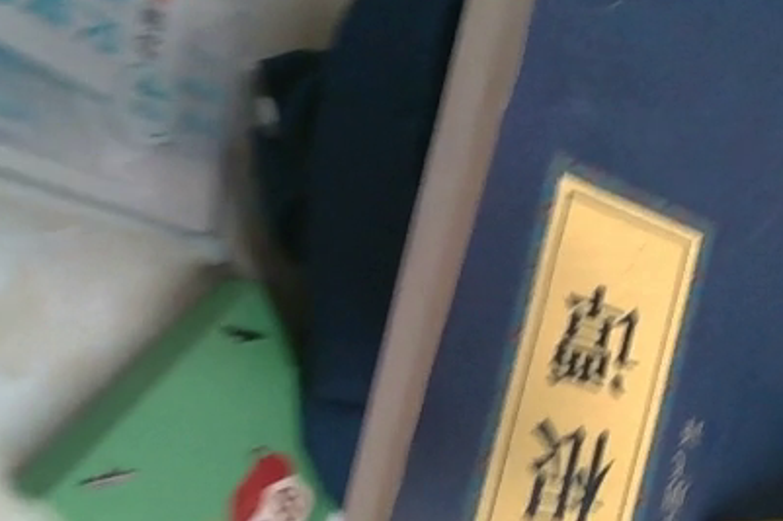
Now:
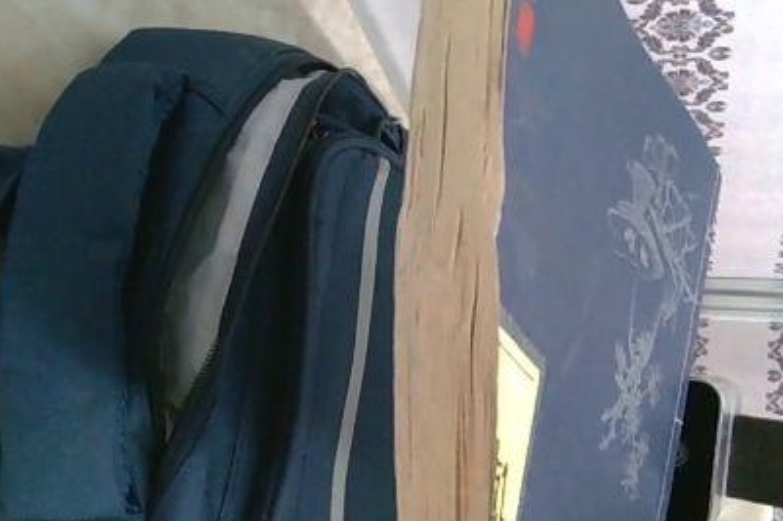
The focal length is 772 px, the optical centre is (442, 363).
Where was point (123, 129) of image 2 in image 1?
[415, 14]
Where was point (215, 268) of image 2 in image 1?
hidden
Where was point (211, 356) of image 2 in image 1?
hidden
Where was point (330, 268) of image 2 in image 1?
hidden
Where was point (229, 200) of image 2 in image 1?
hidden
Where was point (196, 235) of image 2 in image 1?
hidden
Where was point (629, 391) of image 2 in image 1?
moved
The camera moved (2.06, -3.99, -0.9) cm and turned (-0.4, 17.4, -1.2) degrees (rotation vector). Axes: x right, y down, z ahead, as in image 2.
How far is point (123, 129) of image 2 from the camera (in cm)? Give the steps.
In image 1: (415, 14)
Lens distortion: small
Without the rotation = (415, 14) rotated by (0.4, -17.4, 1.2) degrees = (178, -16)
Parallax in y = -16 - 129 = -145 px
Pixels from centre = -16 - 363 = -379 px
Depth = (focal length * move down - pixels from centre * move ahead) / parallax = (772 * (-3.99) - (-379) * (-0.9)) / (-145) = (-3080.28 - 341.1) / (-145) = -3421.38 / (-145) = 23.6 cm
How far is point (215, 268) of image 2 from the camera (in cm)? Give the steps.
In image 1: hidden, so can't triangulate
Depth by eye ≈ 26.0 cm
